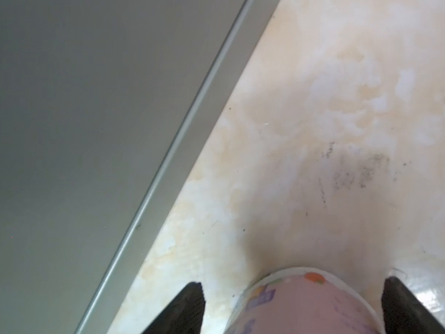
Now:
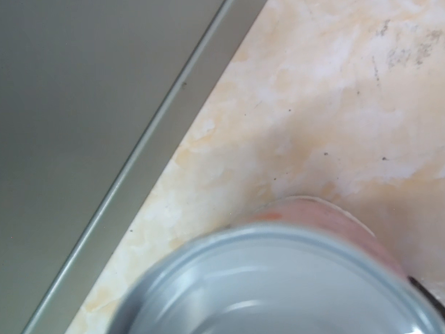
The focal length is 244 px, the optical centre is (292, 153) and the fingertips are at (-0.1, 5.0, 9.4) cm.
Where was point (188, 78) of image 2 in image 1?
[148, 206]
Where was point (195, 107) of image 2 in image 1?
[157, 225]
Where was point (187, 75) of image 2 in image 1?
[147, 203]
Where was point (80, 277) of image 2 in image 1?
out of view
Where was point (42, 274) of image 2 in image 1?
out of view
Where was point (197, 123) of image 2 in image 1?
[159, 240]
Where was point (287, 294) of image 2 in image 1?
out of view
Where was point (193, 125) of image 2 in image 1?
[156, 242]
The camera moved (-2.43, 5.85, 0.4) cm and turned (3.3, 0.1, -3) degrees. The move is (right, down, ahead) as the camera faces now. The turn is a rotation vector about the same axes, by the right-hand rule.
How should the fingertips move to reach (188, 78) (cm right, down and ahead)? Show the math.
Same point in image 1: (148, 206)
Lens distortion: small
Without the rotation = (148, 206) rotated by (-3.3, -0.1, 3) degrees = (142, 213)
Parallax in y = 213 − 78 = 135 px
Pixels from centre = 213 − 153 = 60 px
Depth = (focal length × move down − pixels from centre × move ahead) ÷ parallax = (244 × 5.85 − 60 × 0.4) ÷ 135 = (1427.4 − 24) ÷ 135 = 1403.4 ÷ 135 = 10.4 cm
Right of the camera ≈ -4.4 cm
Down from the camera ≈ -3.0 cm
From the fingertips = (right, down, depth) − fingertips = (-4.4, -3.0, 10.4) − (-0.1, 5.0, 9.4) = (-4.3, -8.0, 1.0) cm
Between the fingers? no
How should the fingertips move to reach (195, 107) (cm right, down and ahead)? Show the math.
Same point in image 1: (157, 225)
Lens distortion: small
Without the rotation = (157, 225) rotated by (-3.3, -0.1, 3) degrees = (150, 233)
Parallax in y = 233 − 107 = 126 px
Pixels from centre = 233 − 153 = 80 px
Depth = (focal length × move down − pixels from centre × move ahead) ÷ parallax = (244 × 5.85 − 80 × 0.4) ÷ 126 = (1427.4 − 32) ÷ 126 = 1395.4 ÷ 126 = 11.1 cm
Right of the camera = (x − centre x) × depth ÷ focal length = (195 − 292) × 11.1 ÷ 244 = -4.4 cm
Down from the camera = (y − centre y) × depth ÷ focal length = (107 − 153) × 11.1 ÷ 244 = -2.1 cm
From the fingertips = (right, down, depth) − fingertips = (-4.4, -2.1, 11.1) − (-0.1, 5.0, 9.4) = (-4.3, -7.1, 1.7) cm
Between the fingers? no
